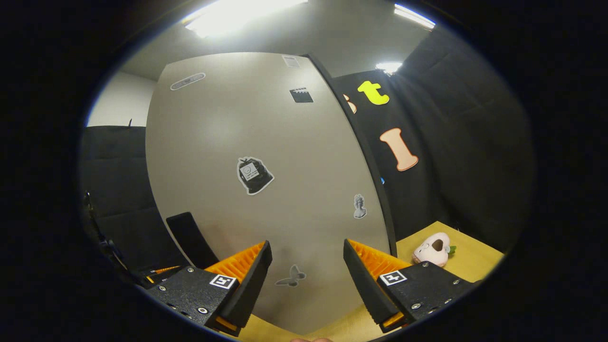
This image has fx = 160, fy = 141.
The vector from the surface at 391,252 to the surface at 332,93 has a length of 17.9 inches.
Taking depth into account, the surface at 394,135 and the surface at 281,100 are 34.7 inches apart.
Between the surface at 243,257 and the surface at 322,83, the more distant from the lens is the surface at 322,83.
